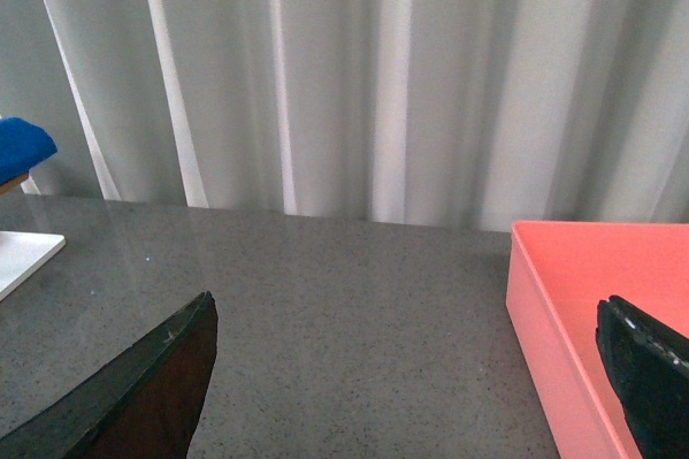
Move the jaws to point at the pink bin at <559, 354>: how far each way? Reply in plain English.
14.8 centimeters to the right and 21.2 centimeters down should do it.
How far is the pink bin at <559, 354> beyond where the jaws currently end, along the gripper axis? Reply in plain English.
The pink bin at <559, 354> is 17.6 centimeters ahead.
